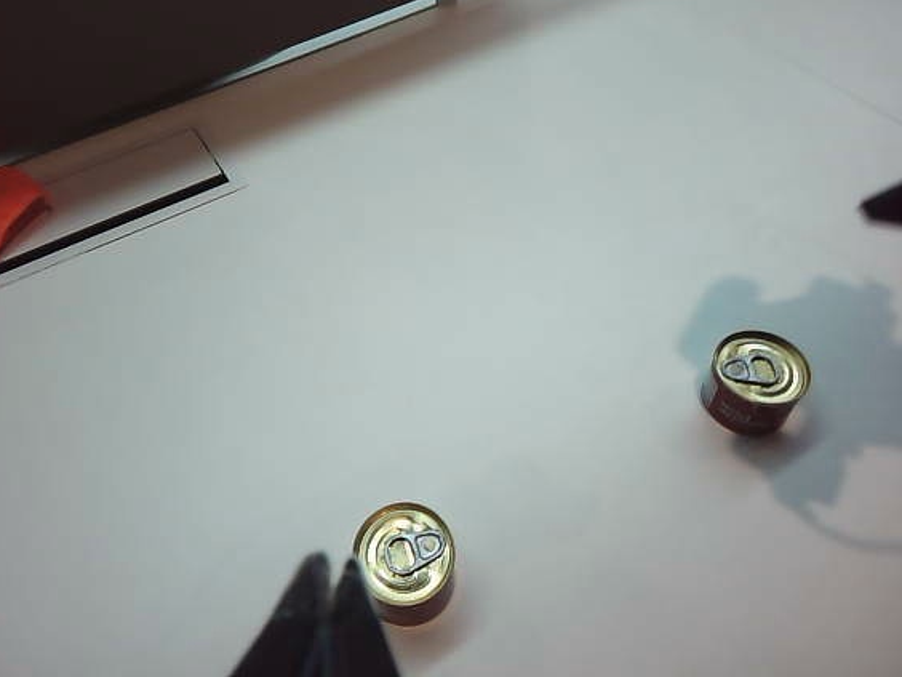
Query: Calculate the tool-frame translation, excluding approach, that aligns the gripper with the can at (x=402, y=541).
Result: 0.7 centimeters to the right and 19.8 centimeters down
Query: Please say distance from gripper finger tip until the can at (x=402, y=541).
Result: roughly 27.3 centimeters
